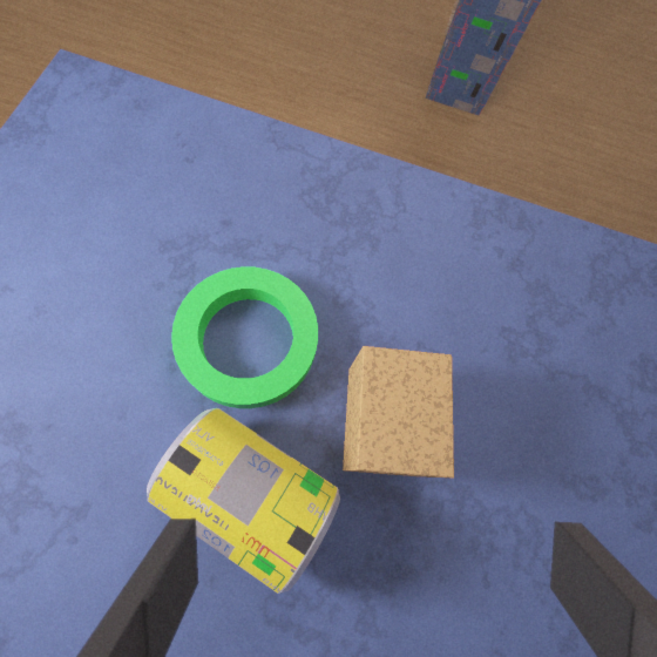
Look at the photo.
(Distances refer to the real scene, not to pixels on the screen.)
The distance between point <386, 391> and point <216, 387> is 5.1 inches.
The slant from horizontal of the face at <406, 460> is 0 degrees.
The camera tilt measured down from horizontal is 71 degrees.
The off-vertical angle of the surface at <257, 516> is 85 degrees.
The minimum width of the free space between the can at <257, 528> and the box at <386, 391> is 0.6 inches.
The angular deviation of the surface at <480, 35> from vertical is 0 degrees.
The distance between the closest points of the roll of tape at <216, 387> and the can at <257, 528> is 0.3 inches.
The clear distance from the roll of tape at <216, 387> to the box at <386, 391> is 1.2 inches.
